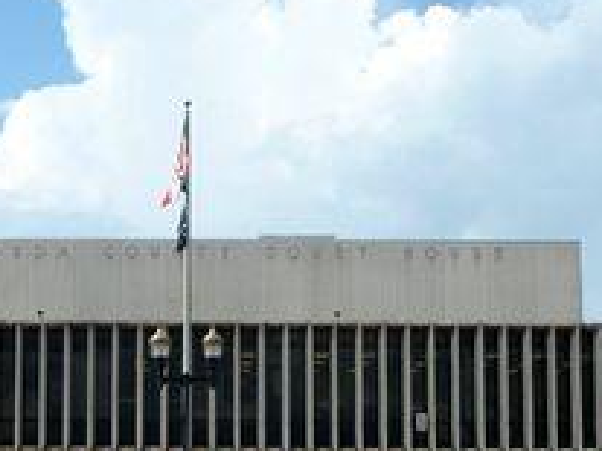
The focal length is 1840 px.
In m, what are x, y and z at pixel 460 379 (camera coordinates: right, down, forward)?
(5.43, 5.25, 62.93)

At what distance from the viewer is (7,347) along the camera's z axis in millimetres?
62423

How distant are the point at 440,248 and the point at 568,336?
26.8ft

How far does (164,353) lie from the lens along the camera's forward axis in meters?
35.6

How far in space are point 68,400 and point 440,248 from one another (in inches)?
634

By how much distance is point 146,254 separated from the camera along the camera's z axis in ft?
228

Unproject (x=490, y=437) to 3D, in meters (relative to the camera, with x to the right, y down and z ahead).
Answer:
(6.42, 7.23, 62.98)

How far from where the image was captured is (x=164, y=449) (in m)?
61.3

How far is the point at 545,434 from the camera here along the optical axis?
63080 millimetres

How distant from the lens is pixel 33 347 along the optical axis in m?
62.5

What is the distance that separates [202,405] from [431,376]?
25.9 ft

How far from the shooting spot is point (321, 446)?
62675mm

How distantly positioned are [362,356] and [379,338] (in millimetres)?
848

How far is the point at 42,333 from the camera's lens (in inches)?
2456

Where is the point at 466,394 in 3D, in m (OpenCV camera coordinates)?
(5.64, 5.76, 63.07)

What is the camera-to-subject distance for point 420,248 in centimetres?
6977

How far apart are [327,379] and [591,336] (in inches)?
360
